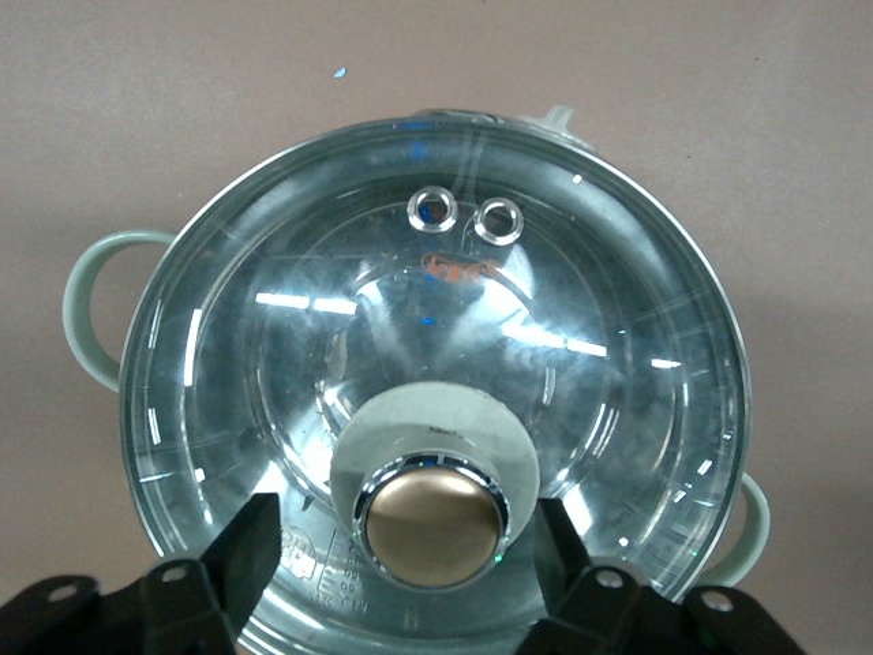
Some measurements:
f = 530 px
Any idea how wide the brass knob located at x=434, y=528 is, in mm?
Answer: 37 mm
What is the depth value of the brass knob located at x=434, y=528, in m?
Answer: 0.14 m
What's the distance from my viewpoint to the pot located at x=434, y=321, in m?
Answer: 0.21 m
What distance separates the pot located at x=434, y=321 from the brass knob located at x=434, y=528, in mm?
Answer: 86 mm
